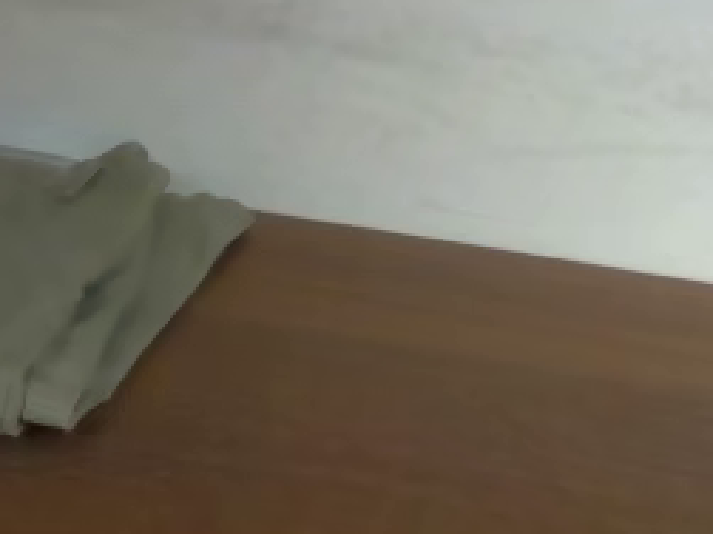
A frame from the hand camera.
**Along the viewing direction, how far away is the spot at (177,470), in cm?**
38.8 centimetres or so.

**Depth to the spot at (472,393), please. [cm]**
46.1 centimetres.

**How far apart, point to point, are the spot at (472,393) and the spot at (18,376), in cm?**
I'd say 21.0 centimetres.

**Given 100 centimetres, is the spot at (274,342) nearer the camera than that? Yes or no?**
Yes.

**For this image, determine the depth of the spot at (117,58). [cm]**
Roughly 61.7 centimetres.

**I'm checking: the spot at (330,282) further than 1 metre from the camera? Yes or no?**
No.

